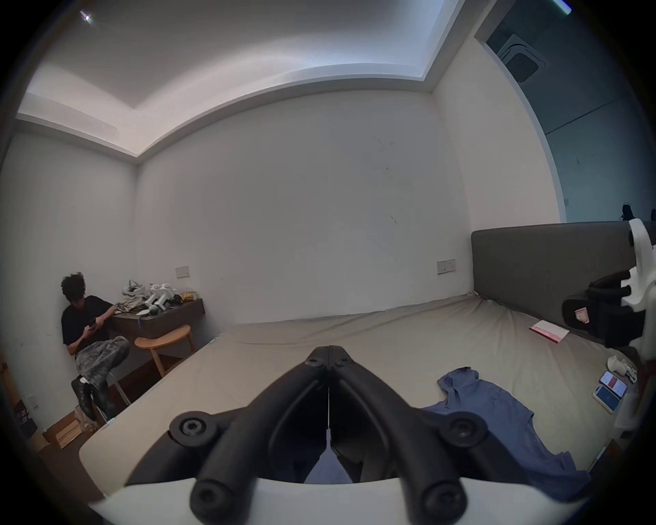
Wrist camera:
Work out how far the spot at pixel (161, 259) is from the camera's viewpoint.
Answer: 1.42 metres.
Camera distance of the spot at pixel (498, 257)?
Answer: 0.96 metres.
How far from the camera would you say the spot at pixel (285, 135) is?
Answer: 1.29 metres.
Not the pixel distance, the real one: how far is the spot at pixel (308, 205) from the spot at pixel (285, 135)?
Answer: 0.63 metres.
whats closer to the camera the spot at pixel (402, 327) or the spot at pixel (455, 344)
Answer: The spot at pixel (455, 344).
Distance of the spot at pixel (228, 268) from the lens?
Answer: 1.39 metres.
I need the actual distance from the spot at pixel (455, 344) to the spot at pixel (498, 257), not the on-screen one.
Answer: 0.71 metres.
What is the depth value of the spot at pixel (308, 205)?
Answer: 1.32 metres.
